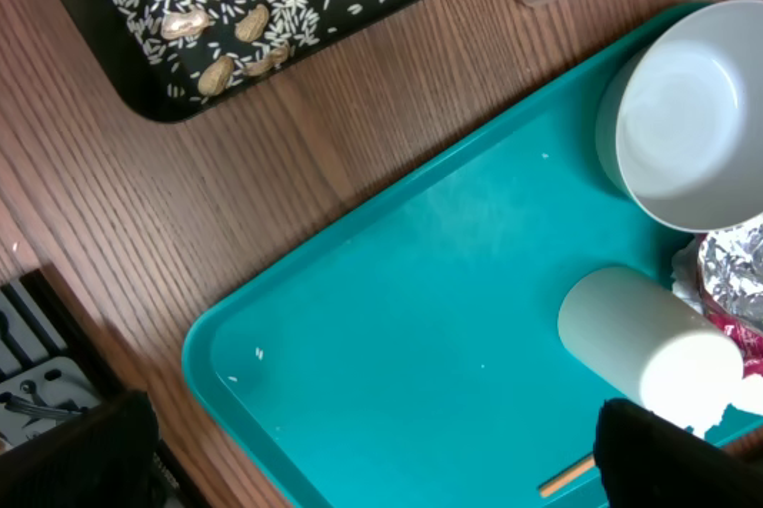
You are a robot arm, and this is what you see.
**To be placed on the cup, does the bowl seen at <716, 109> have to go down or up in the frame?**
down

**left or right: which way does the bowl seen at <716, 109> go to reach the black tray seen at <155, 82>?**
left

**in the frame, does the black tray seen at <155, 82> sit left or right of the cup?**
left

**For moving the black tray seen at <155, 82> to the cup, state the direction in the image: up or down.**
down

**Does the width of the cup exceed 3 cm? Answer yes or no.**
Yes

